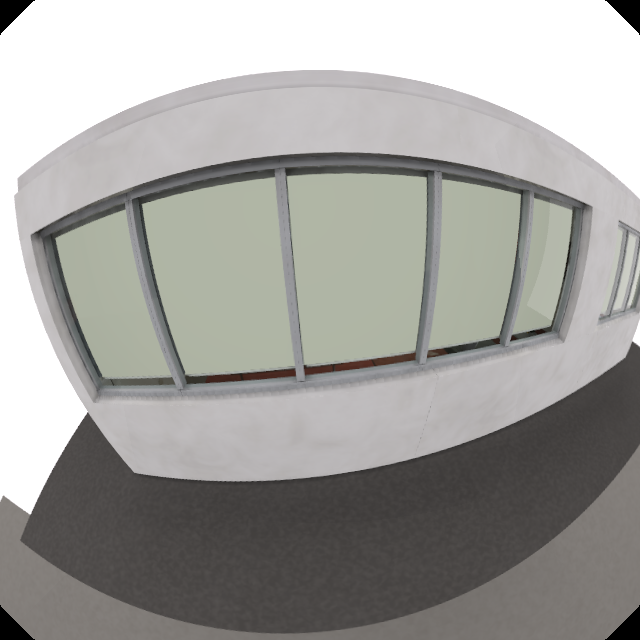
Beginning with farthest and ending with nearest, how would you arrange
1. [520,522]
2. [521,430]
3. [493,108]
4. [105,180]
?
[521,430] > [520,522] > [493,108] > [105,180]

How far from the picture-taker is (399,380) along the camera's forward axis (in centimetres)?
155.2

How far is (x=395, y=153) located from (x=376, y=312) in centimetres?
89.1

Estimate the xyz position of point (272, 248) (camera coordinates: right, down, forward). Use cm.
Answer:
(-24.4, -36.7, 127.8)

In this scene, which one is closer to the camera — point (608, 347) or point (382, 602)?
point (382, 602)

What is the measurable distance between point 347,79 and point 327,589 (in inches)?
111.83

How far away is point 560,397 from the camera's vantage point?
2101mm

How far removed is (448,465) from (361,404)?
1.181 metres

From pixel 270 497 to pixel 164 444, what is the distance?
936 mm

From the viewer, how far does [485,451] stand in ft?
6.110

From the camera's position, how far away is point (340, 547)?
4.307 ft

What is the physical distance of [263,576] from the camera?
1098 millimetres

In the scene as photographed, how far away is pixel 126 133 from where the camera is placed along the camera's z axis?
734 mm

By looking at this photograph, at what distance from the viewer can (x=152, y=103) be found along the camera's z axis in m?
0.721

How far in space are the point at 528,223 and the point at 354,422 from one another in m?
1.805

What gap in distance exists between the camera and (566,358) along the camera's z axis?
177.8cm

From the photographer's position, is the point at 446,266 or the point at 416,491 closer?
the point at 446,266

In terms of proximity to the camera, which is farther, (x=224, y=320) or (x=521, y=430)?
(x=521, y=430)

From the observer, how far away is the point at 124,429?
4.848ft

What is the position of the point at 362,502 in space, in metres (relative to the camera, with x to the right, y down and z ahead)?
(0.331, 1.421, 1.646)

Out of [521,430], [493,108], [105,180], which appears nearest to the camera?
[105,180]

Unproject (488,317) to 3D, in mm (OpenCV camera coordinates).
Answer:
(1249, -19, 1636)

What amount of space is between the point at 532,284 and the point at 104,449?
4.496 m
